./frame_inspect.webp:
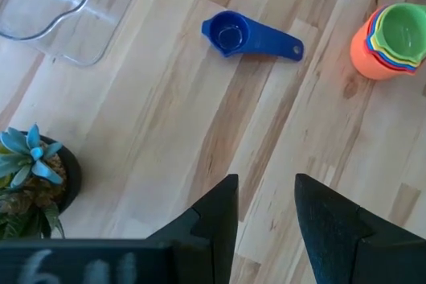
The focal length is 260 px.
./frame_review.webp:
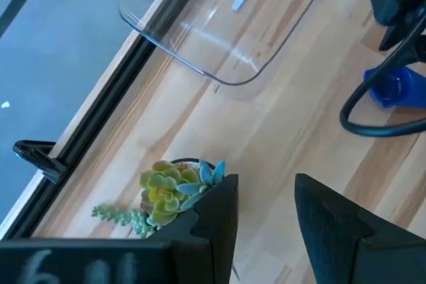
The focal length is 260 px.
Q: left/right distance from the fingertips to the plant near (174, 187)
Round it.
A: Left 0.08 m.
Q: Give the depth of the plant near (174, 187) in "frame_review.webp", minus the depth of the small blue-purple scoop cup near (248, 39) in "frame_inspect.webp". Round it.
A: -0.06 m.
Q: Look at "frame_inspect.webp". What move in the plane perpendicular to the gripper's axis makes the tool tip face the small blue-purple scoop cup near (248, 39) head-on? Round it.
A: Left 0.01 m / up 0.07 m.
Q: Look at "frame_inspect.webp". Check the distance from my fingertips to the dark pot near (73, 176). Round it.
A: 0.26 m.
